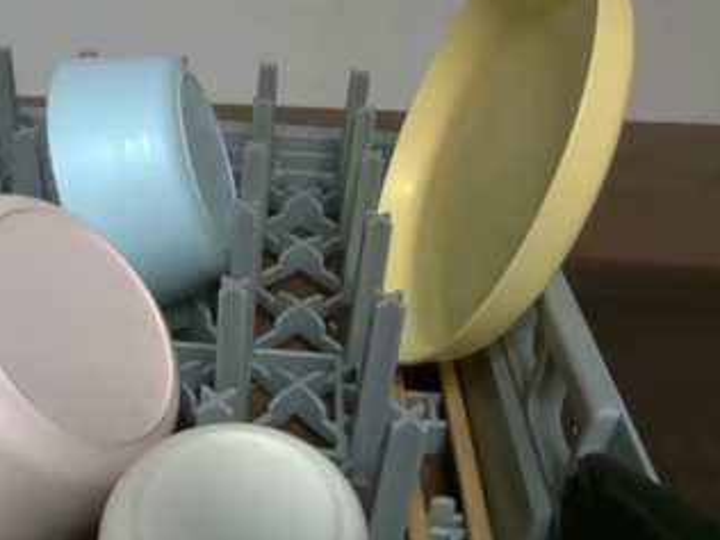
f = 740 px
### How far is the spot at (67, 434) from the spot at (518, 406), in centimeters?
~15.4 cm.

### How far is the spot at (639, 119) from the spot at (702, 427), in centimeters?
~38.0 cm.

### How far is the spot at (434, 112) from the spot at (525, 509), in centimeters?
~20.0 cm.

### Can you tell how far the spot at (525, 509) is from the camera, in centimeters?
~25.4 cm.

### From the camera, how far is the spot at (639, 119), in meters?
~0.669 m.

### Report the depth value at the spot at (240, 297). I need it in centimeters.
~24.5 cm.

